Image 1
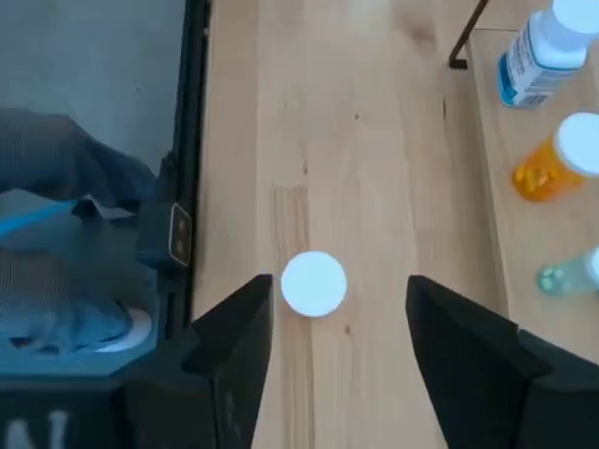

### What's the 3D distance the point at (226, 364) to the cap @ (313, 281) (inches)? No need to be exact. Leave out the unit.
9

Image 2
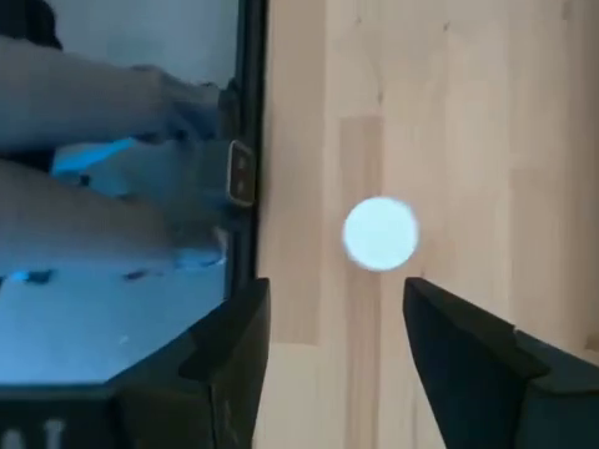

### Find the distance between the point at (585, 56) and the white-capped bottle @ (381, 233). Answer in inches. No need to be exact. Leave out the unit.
8

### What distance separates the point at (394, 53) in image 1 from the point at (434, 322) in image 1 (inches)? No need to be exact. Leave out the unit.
15

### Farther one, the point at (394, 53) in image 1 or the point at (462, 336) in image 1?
point at (394, 53) in image 1

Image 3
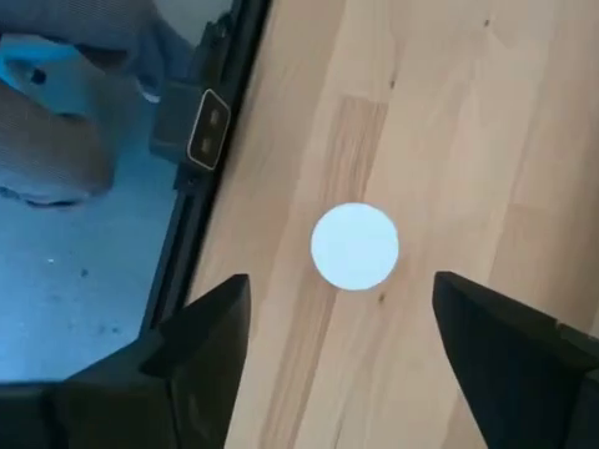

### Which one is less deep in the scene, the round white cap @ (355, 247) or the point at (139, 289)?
round white cap @ (355, 247)

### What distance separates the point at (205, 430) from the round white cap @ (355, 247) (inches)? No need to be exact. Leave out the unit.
6

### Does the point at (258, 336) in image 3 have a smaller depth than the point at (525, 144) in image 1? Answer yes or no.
yes

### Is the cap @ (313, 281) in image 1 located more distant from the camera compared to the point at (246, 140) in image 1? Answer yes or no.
no

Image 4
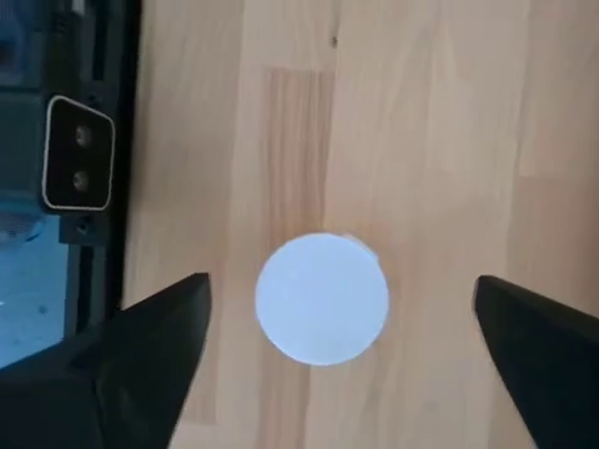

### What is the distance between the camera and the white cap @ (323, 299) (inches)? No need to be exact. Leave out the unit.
5

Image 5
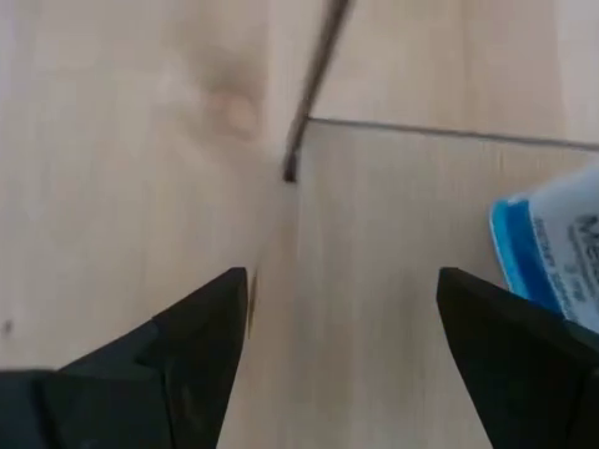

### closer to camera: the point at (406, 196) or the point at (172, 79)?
point at (406, 196)

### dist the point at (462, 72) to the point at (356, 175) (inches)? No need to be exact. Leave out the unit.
4

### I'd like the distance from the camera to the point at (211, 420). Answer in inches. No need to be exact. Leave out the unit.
3

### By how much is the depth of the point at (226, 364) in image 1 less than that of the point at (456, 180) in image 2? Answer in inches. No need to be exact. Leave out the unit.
9

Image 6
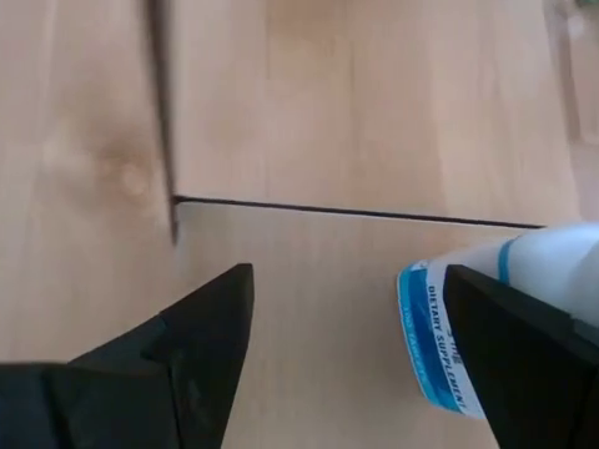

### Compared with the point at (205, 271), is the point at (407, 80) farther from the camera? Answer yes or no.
yes

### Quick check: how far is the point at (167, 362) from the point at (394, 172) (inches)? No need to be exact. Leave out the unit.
7

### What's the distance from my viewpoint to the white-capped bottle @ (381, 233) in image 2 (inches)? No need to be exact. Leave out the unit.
10

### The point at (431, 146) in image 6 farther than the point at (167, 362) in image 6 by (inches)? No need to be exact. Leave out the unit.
6

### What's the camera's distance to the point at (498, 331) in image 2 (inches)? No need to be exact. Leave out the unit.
3

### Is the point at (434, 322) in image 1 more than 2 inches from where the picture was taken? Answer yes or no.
yes

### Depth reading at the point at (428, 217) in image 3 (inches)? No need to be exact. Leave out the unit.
11

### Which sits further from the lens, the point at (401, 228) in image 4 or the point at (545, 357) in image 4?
point at (401, 228) in image 4

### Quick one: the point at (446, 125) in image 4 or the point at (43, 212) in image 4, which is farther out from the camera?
point at (446, 125) in image 4

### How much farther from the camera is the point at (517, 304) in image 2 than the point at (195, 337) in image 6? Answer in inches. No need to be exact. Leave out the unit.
9

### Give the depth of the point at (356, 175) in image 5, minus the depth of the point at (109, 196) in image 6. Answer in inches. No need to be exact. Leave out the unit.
-2

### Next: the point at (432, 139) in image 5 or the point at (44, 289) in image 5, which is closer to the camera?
point at (432, 139) in image 5

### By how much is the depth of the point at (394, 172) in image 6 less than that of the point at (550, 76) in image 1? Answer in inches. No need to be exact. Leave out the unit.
4

